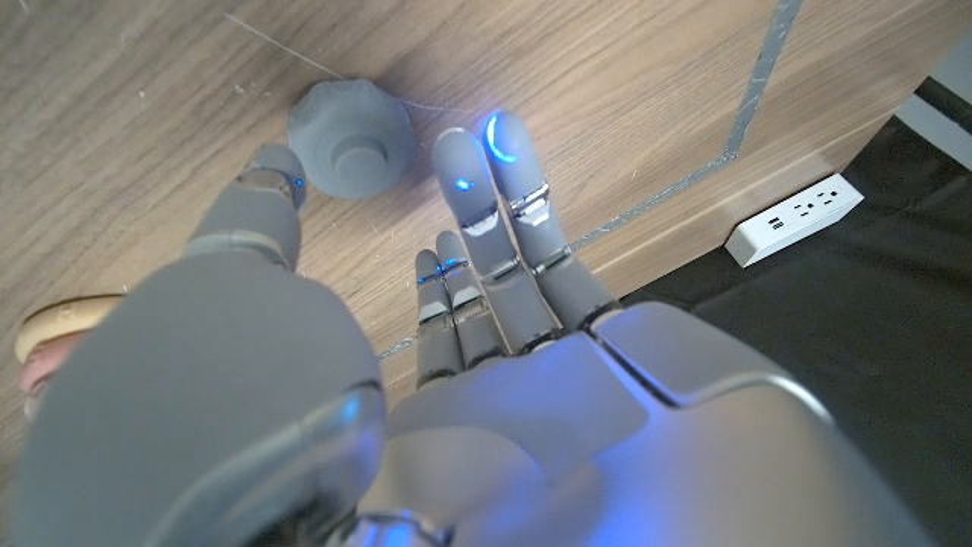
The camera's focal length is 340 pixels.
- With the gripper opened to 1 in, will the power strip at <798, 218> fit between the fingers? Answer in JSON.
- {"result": false}
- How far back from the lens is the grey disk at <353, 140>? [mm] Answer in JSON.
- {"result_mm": 156}
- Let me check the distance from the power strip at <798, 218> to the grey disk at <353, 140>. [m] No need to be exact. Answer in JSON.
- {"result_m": 0.58}
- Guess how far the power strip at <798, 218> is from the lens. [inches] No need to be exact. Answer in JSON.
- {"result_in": 18}
